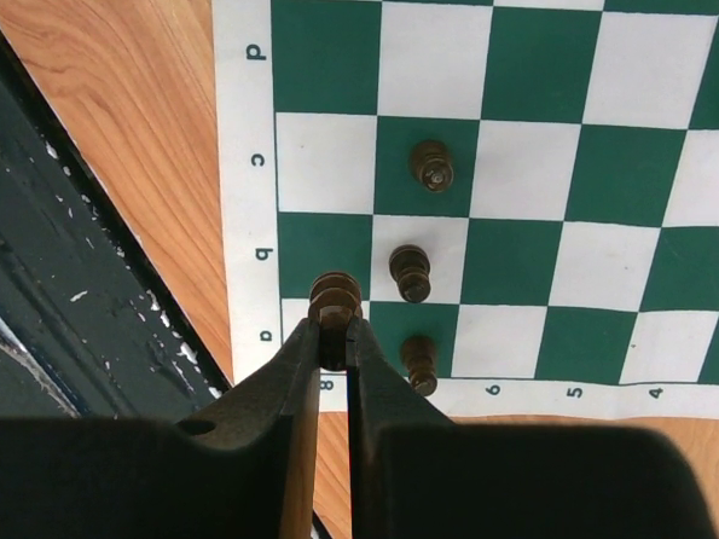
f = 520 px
- distance from camera to the spot at pixel (x=358, y=67)?
(A) 17.9 centimeters
(B) 26.4 centimeters
- (A) 17.9 centimeters
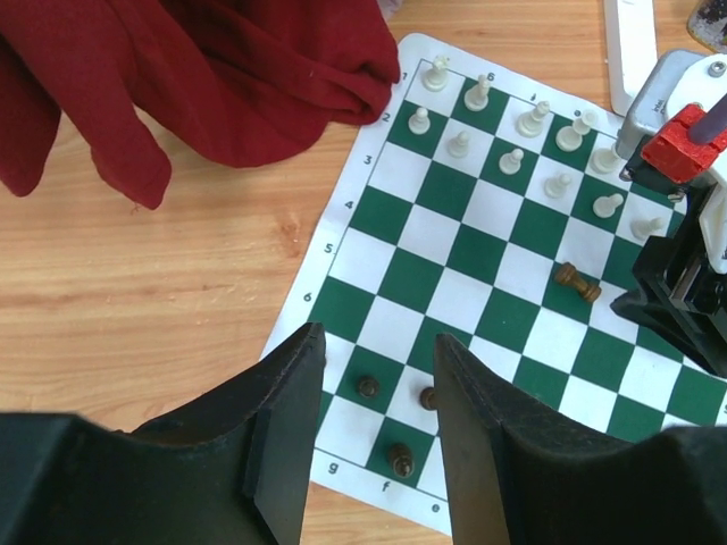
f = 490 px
- distance from camera to the spot at pixel (x=227, y=305)?
(A) 34.1 centimeters
(B) 105.0 centimeters
(C) 59.8 centimeters
- (A) 34.1 centimeters
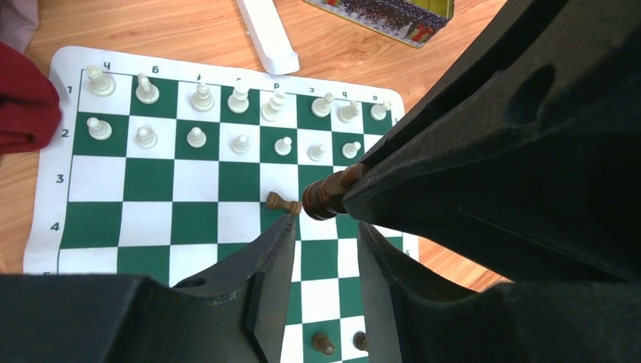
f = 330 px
- distance from camera to the spot at pixel (x=172, y=44)?
(A) 30.0 centimeters
(B) 61.3 centimeters
- (A) 30.0 centimeters
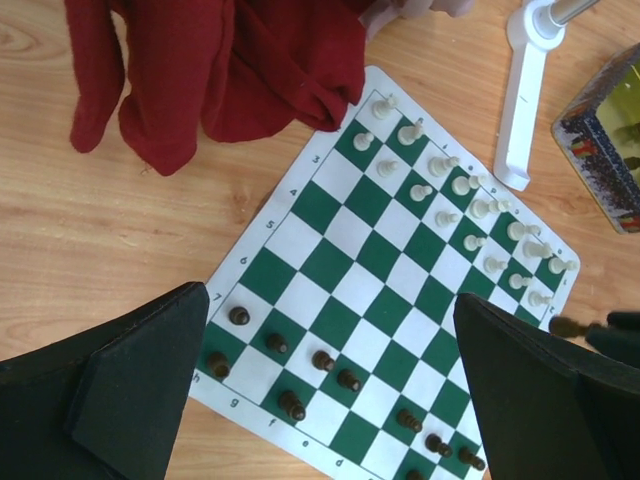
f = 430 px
- distance from camera to the spot at pixel (x=326, y=399)?
(A) 37.5 centimeters
(B) 25.5 centimeters
(C) 55.3 centimeters
- (A) 37.5 centimeters
